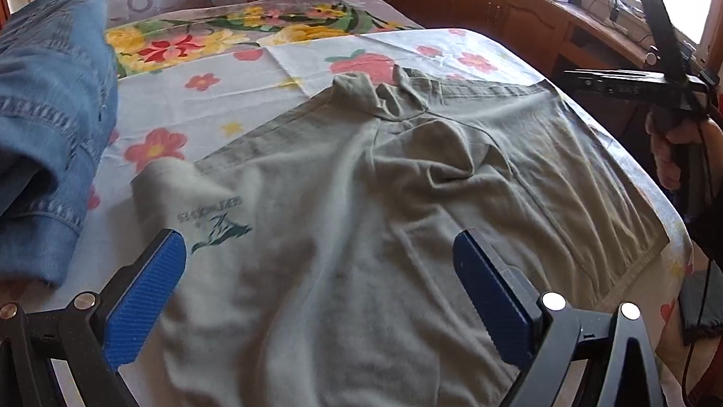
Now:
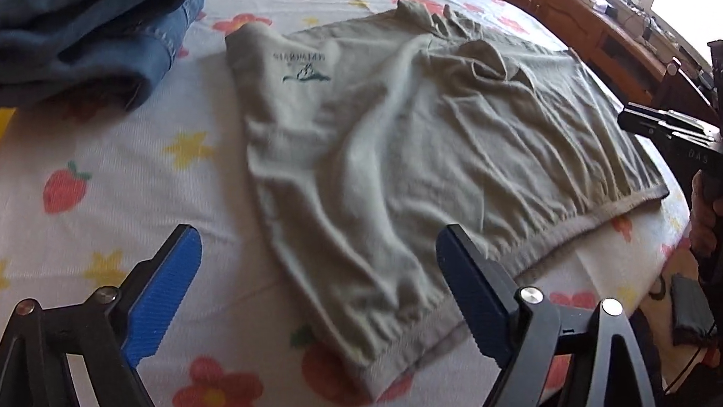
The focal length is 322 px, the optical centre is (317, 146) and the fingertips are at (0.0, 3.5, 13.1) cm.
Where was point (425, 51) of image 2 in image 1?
[369, 153]
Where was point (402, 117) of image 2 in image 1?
[339, 277]
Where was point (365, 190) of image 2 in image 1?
[291, 402]
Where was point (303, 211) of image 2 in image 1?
out of view
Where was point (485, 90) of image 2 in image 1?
[446, 198]
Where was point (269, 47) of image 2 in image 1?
[172, 204]
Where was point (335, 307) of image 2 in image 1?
out of view
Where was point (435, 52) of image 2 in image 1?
[382, 153]
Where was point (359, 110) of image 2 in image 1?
[283, 283]
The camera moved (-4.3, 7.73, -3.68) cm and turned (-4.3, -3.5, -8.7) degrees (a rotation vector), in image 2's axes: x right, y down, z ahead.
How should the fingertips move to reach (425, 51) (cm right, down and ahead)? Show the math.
Match in image 1: (369, 153)
Lens distortion: too large to triangulate
Depth by eye ≈ 25.5 cm
Right of the camera ≈ 9.3 cm
Down from the camera ≈ -8.1 cm
From the fingertips = (right, down, depth) - fingertips = (9.3, -8.1, 25.5) - (0.0, 3.5, 13.1) = (9.3, -11.6, 12.4) cm
Is that point where the fingertips would close? no
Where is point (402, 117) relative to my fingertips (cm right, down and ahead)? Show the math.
Match in image 1: (339, 277)
Lens distortion: small
Without the rotation = (339, 277) rotated by (4.3, 3.5, 8.7) degrees = (340, 253)
Shift in y = 253 - 117 = 136 px
Pixels from centre = 253 - 146 = 107 px
Depth = (focal length × move down - pixels from centre × move ahead) / shift = (322 × 7.73 - 107 × (-3.68)) / 136 = (2489.06 - (-393.76)) / 136 = 2882.82 / 136 = 21.2 cm
Right of the camera ≈ 5.8 cm
Down from the camera ≈ -1.9 cm
From the fingertips = (right, down, depth) - fingertips = (5.8, -1.9, 21.2) - (0.0, 3.5, 13.1) = (5.8, -5.4, 8.1) cm
Is that point where the fingertips would close? no
